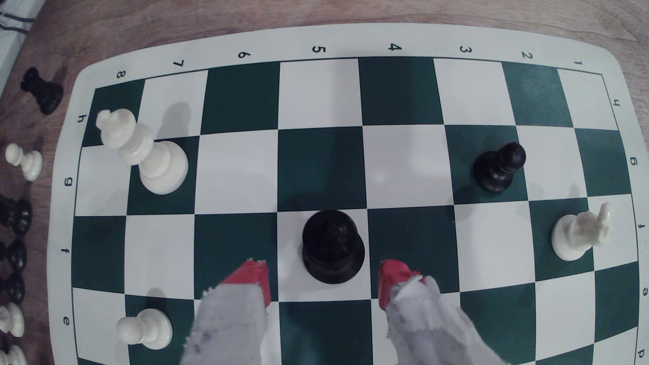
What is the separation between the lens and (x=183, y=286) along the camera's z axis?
6.34 inches

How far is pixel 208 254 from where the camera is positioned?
0.541ft

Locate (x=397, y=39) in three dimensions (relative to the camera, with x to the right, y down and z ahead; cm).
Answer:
(2.8, -7.6, 19.5)

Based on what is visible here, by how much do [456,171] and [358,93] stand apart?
56mm

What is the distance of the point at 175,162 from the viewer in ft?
0.549

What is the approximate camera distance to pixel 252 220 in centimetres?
16.9

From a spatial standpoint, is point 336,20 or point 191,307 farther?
point 336,20

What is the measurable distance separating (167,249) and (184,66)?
9.3 centimetres

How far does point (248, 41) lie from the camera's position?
194mm

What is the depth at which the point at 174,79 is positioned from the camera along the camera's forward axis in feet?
0.620

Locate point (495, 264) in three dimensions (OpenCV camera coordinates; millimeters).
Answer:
(65, 31, 164)

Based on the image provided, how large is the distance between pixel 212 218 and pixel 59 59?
16.7 cm

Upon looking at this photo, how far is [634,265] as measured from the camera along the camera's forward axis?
162 mm

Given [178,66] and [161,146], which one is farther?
[178,66]

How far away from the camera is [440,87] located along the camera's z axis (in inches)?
7.35

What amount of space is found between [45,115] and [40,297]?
0.111 metres

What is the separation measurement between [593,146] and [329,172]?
13.8 cm

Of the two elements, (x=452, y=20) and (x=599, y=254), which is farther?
(x=452, y=20)

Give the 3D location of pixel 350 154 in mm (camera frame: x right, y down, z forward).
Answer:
(4, -15, 177)

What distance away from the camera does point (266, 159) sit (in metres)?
0.177

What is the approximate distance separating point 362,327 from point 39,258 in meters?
0.172
